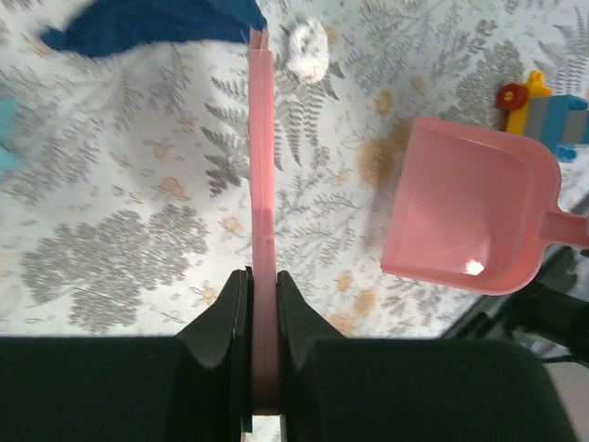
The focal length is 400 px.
Operator: What's the distance from my viewpoint to the spot at pixel 83,308 (inches)?
Robot: 11.0 inches
Operator: Is the spot at pixel 169,135 or the spot at pixel 526,226 the nearer one?
Robot: The spot at pixel 169,135
Operator: Which is nearer to the camera, would you say: the spot at pixel 400,334 or the spot at pixel 334,169?
Robot: The spot at pixel 334,169
Operator: Find the depth of the spot at pixel 6,52. Measure in inches.
Robot: 9.1 inches
Operator: I want to know how far the spot at pixel 575,268 is from the camera. Measure in inches.
Robot: 23.0 inches
Operator: Report the point-to-point distance between the spot at pixel 334,169 and the spot at pixel 169,135. Measure in inches.
Robot: 5.9 inches
